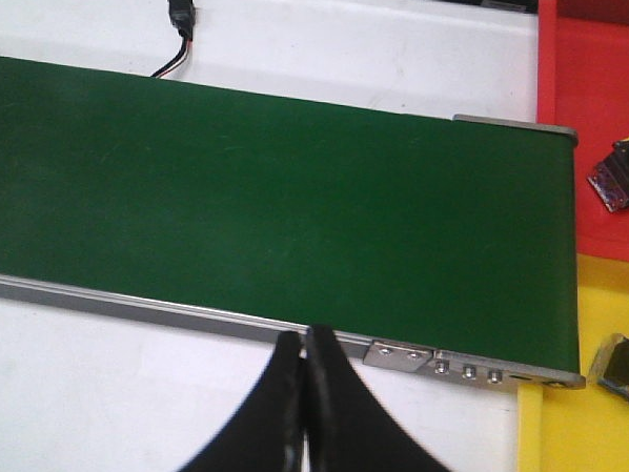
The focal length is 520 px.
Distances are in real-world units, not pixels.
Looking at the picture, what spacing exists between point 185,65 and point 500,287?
30.9cm

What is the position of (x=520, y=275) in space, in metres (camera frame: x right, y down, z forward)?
(0.117, 0.023, 0.299)

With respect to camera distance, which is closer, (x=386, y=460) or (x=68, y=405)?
(x=386, y=460)

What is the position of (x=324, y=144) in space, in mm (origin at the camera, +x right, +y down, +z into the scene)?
(6, -58, 328)

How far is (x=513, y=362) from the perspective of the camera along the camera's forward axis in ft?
0.920

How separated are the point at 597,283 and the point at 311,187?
211 mm

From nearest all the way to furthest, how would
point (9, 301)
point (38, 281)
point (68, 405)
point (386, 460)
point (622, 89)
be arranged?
point (386, 460), point (38, 281), point (68, 405), point (9, 301), point (622, 89)

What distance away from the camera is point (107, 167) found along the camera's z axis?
1.048ft

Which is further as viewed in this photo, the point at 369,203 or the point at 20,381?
the point at 20,381

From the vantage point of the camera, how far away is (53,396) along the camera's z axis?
1.099ft

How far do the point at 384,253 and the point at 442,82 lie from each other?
0.663ft

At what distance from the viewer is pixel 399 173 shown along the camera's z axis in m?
0.322

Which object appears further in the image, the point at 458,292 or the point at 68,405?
the point at 68,405

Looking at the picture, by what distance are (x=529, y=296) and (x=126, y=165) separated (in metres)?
0.251

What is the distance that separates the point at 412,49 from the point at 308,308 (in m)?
0.270

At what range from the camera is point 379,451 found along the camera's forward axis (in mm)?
69

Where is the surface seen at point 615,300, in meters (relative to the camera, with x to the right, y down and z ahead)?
(0.207, 0.044, 0.364)

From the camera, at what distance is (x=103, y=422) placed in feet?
1.082

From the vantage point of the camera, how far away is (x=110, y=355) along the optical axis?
1.133 feet

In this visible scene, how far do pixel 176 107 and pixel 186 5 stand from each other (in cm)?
15.7

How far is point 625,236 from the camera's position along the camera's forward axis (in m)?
0.383

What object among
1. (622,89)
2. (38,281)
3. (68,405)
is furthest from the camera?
(622,89)

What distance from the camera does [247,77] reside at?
43.3 cm
